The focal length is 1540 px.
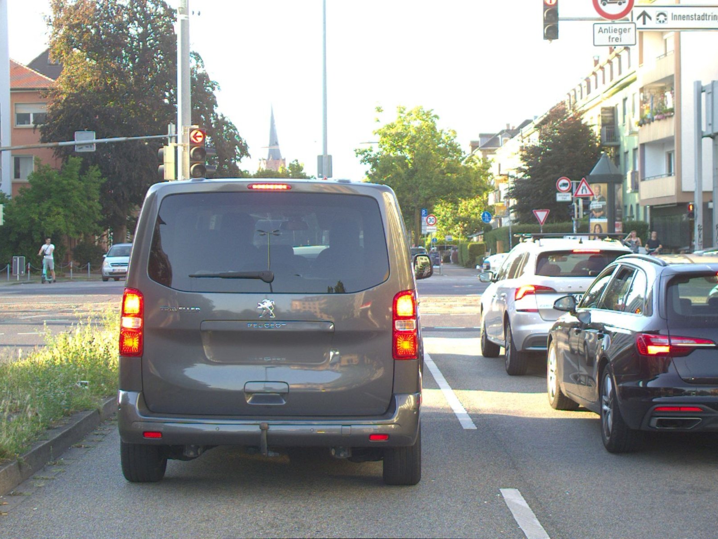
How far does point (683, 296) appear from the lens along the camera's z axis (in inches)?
412

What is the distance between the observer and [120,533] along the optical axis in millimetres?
8367

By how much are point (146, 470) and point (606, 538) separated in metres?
2.89

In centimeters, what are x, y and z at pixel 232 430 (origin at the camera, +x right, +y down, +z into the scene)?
(-73, 92, 882)

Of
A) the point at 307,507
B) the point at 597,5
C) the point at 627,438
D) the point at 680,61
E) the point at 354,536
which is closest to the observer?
the point at 354,536

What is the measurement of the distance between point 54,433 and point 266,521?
3077 mm

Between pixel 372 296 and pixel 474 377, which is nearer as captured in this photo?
pixel 372 296

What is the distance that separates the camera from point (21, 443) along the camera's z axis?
10.0m

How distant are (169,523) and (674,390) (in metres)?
3.62

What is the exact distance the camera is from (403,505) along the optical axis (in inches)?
355

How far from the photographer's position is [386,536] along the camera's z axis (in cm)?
806

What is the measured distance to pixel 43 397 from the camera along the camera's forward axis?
12.6 meters

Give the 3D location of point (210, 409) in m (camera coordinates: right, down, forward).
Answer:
(-0.86, 0.81, 8.95)

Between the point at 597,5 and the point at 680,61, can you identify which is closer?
the point at 597,5

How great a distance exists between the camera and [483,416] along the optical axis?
1339 cm

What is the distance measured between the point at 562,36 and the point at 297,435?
1798 centimetres

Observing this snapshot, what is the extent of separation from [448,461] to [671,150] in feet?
224

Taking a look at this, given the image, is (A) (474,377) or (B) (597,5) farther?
(B) (597,5)

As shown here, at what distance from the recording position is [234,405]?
351 inches

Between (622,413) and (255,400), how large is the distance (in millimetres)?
3116

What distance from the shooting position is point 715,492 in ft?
31.3

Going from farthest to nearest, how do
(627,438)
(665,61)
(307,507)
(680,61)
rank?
(665,61) > (680,61) > (627,438) > (307,507)

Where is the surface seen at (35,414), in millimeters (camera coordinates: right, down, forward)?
(-2512, 1117, 11923)
